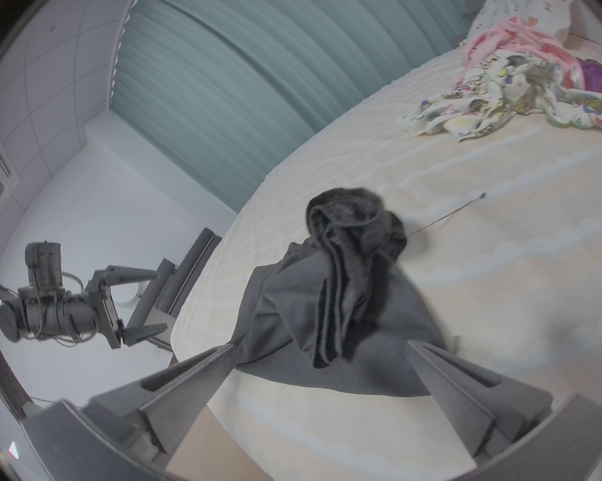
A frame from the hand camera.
Which is the closer of the two, the spot at pixel (192, 242) or the spot at pixel (334, 371)?
Answer: spot at pixel (334, 371)
Estimate depth: the spot at pixel (187, 215). (in meters) Digits only.
Answer: 2.252
Measure the straight-line distance from the spot at pixel (362, 152) to the spot at pixel (270, 422). (in meters) Digits only.
Answer: 0.515
Let me know the depth of the spot at pixel (393, 355). (in meters) Digits only.
Answer: 0.109
Given the spot at pixel (410, 347) and the spot at pixel (270, 422), return the one closer to the camera.
Answer: spot at pixel (410, 347)
